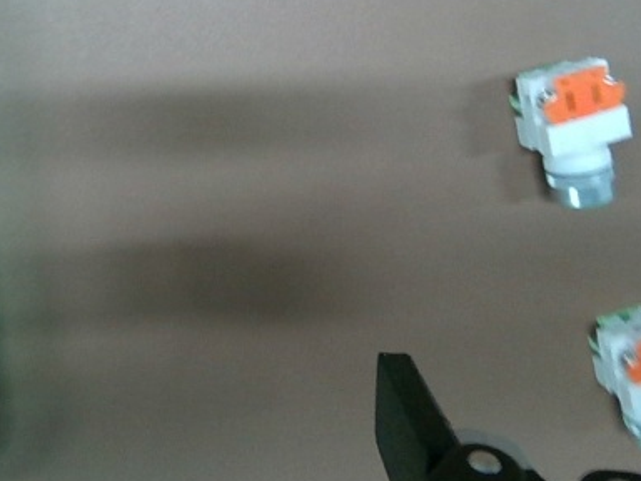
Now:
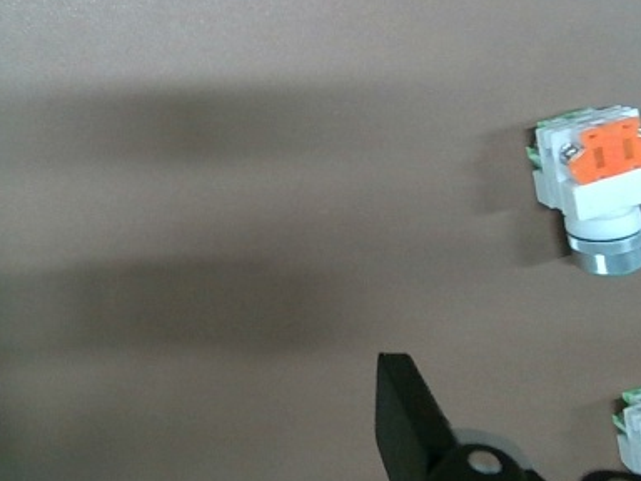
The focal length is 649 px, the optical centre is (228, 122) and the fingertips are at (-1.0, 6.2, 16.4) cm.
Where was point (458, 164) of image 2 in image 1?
[447, 112]
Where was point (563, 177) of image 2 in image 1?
[539, 120]
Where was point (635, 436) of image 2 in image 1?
[606, 355]
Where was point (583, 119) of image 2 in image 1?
[558, 69]
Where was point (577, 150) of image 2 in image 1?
[550, 95]
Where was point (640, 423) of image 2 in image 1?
[611, 342]
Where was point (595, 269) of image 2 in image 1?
[569, 203]
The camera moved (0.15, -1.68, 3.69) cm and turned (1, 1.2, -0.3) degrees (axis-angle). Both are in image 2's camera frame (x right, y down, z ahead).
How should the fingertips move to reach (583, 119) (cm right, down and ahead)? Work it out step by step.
Match in image 1: (558, 69)
Lens distortion: small
Without the rotation = (558, 69) rotated by (-1, -1.2, 0.3) degrees = (541, 83)
Shift in x = 541 - 583 = -42 px
Pixels from centre = 541 - 228 = 313 px
Depth = (focal length * move right - pixels from centre * move ahead) / shift = (649 * 0.15 - 313 * 3.69) / (-42) = (97.35 - 1154.97) / (-42) = -1057.62 / (-42) = 25.2 cm
Right of the camera = (x - centre x) * depth / focal length = (583 - 228) * 25.2 / 649 = 13.8 cm
Down from the camera = (y - centre y) * depth / focal length = (119 - 122) * 25.2 / 649 = -0.1 cm
From the fingertips = (right, down, depth) - fingertips = (13.8, -0.1, 25.2) - (-1.0, 6.2, 16.4) = (14.8, -6.3, 8.8) cm
Between the fingers? no
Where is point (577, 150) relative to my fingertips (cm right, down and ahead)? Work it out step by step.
Match in image 1: (550, 95)
Lens distortion: small
Without the rotation = (550, 95) rotated by (-1, -1.2, 0.3) degrees = (533, 108)
Shift in x = 533 - 577 = -44 px
Pixels from centre = 533 - 228 = 305 px
Depth = (focal length * move right - pixels from centre * move ahead) / shift = (649 * 0.15 - 305 * 3.69) / (-44) = (97.35 - 1125.45) / (-44) = -1028.1 / (-44) = 23.4 cm
Right of the camera = (x - centre x) * depth / focal length = (577 - 228) * 23.4 / 649 = 12.6 cm
Down from the camera = (y - centre y) * depth / focal length = (150 - 122) * 23.4 / 649 = 1.0 cm
From the fingertips = (right, down, depth) - fingertips = (12.6, 1.0, 23.4) - (-1.0, 6.2, 16.4) = (13.6, -5.2, 7.0) cm
Between the fingers? no
